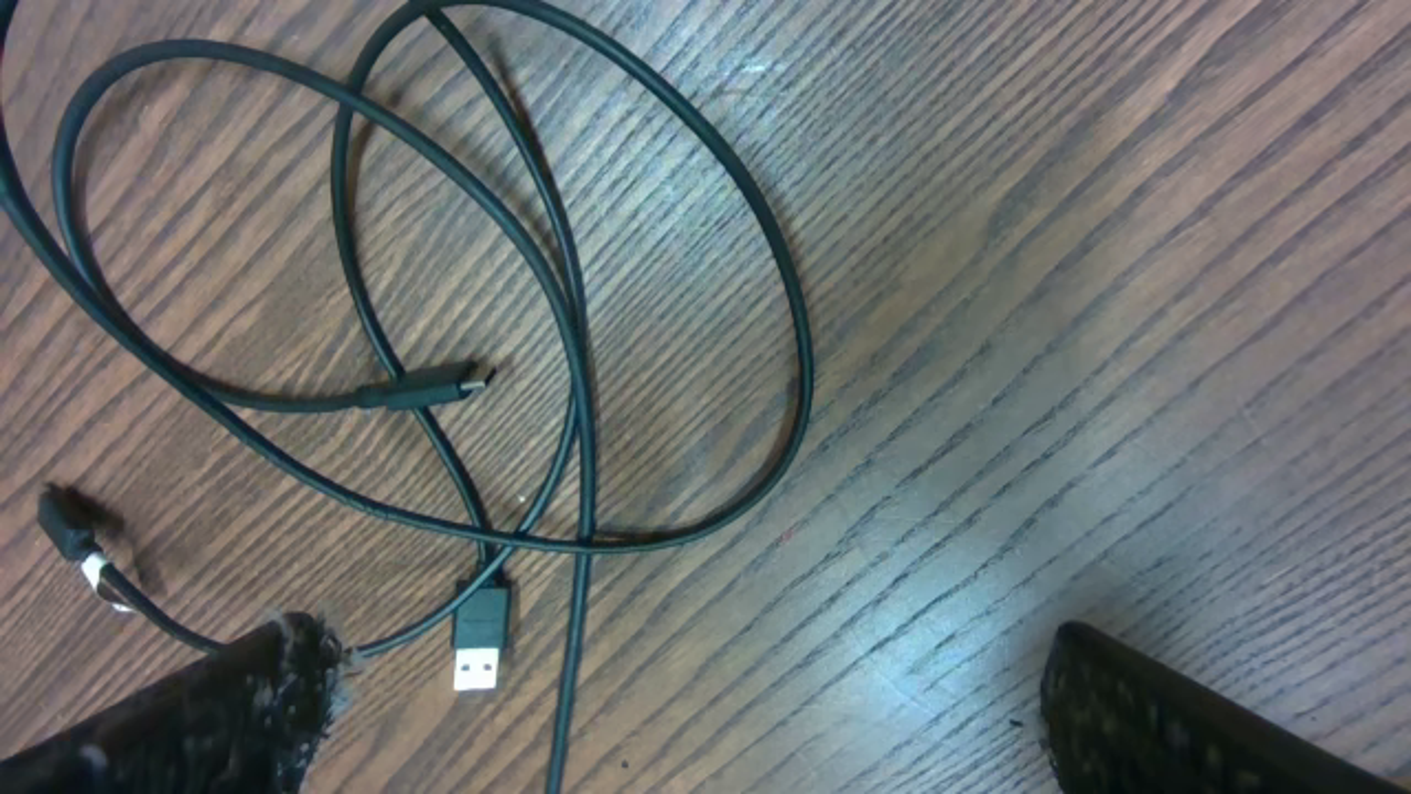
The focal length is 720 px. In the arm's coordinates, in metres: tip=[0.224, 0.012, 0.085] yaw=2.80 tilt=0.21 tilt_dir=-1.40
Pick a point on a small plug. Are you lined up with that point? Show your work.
Small plug: pixel (481, 616)
Going straight down, the gripper lands at: (739, 438)
Offset right in the image ≈ -0.072 m
Offset up in the image ≈ -0.054 m
Image right, in the arm's axes = (cos(yaw), sin(yaw)) = (cos(2.80), sin(2.80)) = (-0.942, 0.335)
Image up, in the arm's axes = (-sin(yaw), cos(yaw)) = (-0.335, -0.942)
Move = offset right * image right + offset up * image up = -0.072 * (-0.942, 0.335) + (-0.054) * (-0.335, -0.942) = (0.086, 0.027) m
Target = tip + move = (0.224, 0.012) + (0.086, 0.027) = (0.310, 0.039) m
Distance to move = sqrt(0.086^2 + 0.027^2) = 0.090 m
Lined up (within 0.02 m)? 0.090 >= 0.02, so no
